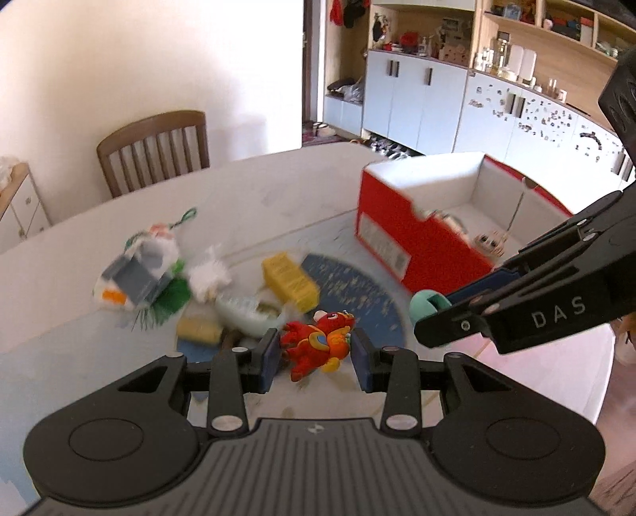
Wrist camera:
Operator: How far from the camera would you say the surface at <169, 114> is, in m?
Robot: 0.933
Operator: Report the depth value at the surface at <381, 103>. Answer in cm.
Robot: 231.2
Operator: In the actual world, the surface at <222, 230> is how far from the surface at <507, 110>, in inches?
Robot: 77.1
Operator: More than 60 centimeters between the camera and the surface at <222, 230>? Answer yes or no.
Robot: no
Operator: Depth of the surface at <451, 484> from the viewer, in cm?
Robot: 3.8
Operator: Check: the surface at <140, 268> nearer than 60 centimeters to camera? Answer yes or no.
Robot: yes
